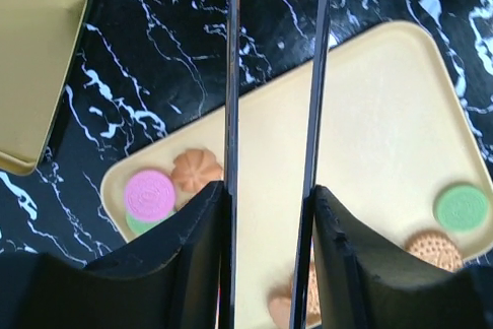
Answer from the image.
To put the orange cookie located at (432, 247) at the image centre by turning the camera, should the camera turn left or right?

Right

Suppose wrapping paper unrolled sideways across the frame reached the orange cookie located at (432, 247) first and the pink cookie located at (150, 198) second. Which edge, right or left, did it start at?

Right

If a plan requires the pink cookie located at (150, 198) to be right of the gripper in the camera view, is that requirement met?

No

